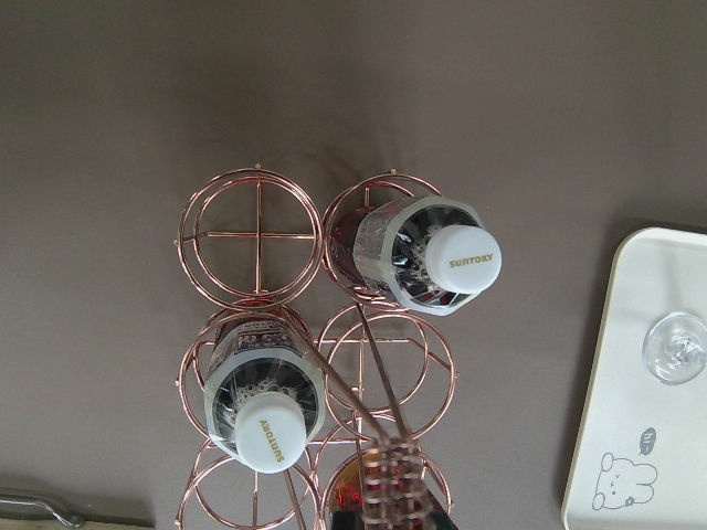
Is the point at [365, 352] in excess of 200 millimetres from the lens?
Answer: yes
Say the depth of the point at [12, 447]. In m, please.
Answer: 0.423 metres
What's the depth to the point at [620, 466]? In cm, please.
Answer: 49.3 centimetres
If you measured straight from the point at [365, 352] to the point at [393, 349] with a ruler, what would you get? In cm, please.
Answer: 2.6 centimetres
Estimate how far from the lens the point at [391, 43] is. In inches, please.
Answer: 16.2 inches
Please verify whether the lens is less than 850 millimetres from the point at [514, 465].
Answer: yes
